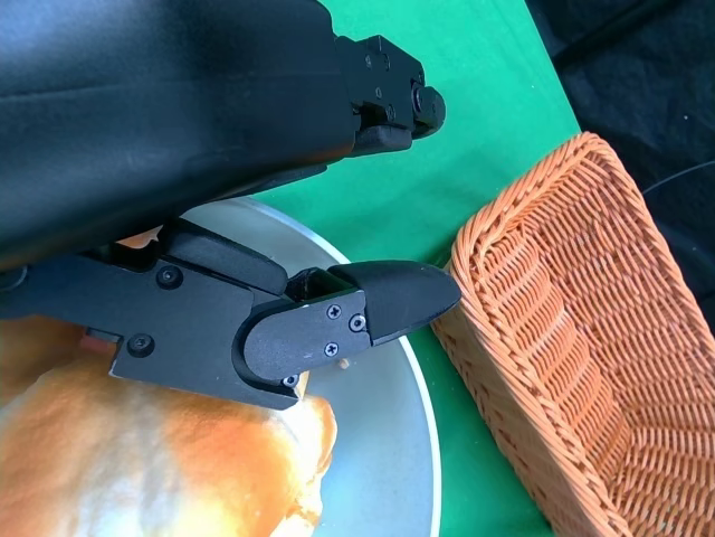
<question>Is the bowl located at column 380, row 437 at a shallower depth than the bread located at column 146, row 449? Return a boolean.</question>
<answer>False</answer>
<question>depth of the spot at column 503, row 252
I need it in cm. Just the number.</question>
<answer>33.0</answer>
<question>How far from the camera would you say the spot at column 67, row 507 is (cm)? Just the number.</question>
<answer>9.0</answer>
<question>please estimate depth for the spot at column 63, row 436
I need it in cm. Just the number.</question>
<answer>9.3</answer>
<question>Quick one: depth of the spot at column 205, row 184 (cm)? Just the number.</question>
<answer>7.2</answer>
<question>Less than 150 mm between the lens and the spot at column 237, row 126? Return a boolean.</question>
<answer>True</answer>
